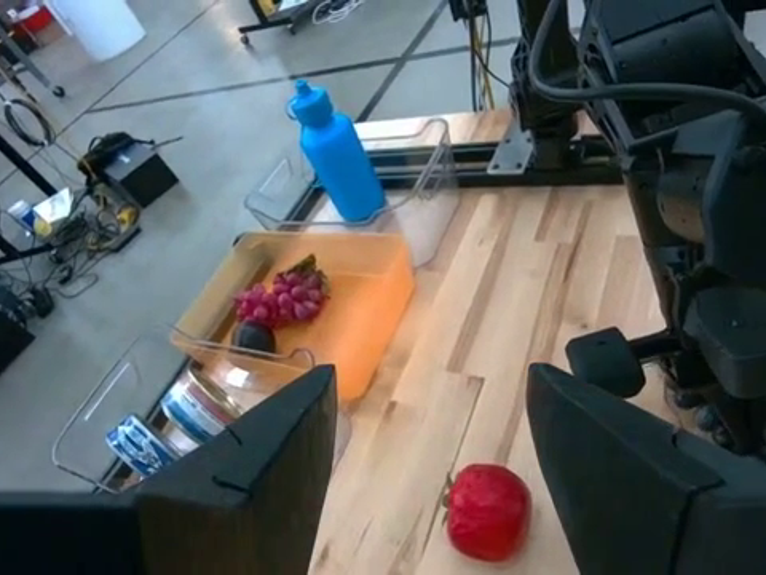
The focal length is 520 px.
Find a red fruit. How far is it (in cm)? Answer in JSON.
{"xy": [487, 511], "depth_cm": 36.2}
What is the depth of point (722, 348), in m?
0.26
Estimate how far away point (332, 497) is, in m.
0.47
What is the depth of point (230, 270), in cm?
68.5
